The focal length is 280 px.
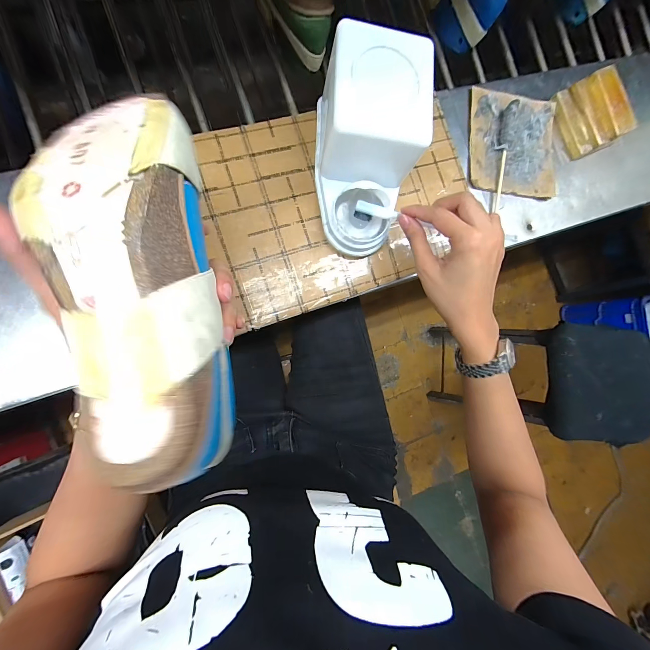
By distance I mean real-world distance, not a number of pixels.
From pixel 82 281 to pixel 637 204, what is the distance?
2.290 feet

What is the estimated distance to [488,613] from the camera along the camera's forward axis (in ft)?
0.575

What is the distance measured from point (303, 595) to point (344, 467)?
229mm

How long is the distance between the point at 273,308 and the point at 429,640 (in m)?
0.285

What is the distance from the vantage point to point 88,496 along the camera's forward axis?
236mm

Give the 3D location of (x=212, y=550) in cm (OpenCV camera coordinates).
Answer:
(-7.0, 13.9, 17.4)

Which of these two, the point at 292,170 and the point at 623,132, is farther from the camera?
the point at 623,132

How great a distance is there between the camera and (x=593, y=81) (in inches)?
16.01

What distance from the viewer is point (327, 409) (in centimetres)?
42.4

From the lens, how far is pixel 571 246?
1.305 m

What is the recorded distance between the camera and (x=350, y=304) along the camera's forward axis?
44.6 centimetres

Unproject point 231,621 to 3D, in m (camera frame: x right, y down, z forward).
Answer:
(-0.048, 0.153, 0.145)

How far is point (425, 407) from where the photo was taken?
1.202m

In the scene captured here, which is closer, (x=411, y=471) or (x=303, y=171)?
(x=303, y=171)

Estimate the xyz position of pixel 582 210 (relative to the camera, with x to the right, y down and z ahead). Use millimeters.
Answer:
(390, -174, 428)

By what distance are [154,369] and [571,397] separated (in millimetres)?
863

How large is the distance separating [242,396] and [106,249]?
34.8 centimetres

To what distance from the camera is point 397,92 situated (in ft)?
0.859

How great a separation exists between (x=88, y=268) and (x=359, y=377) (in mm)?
363

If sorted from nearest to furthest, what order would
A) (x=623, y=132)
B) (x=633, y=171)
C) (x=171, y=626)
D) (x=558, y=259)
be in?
(x=171, y=626)
(x=623, y=132)
(x=633, y=171)
(x=558, y=259)

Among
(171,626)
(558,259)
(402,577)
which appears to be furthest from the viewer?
(558,259)

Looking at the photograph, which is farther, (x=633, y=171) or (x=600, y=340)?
(x=600, y=340)

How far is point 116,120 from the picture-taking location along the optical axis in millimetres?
167
